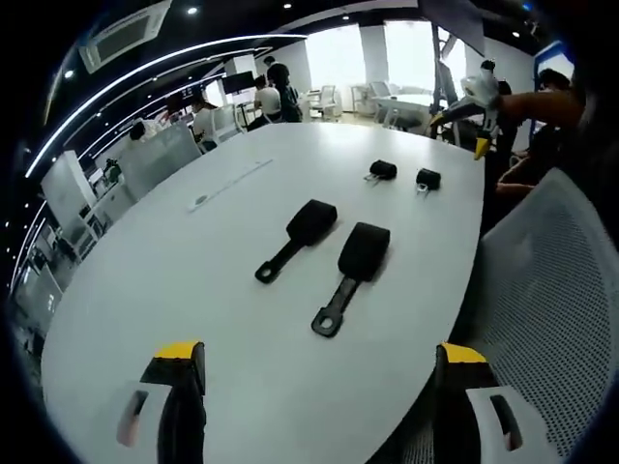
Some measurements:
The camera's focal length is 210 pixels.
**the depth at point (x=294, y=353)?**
7.5 inches.

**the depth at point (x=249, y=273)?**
10.6 inches.

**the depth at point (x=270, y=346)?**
7.8 inches.

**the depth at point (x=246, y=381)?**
6.8 inches.

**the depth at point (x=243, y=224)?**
13.5 inches.

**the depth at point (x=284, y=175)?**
17.7 inches.

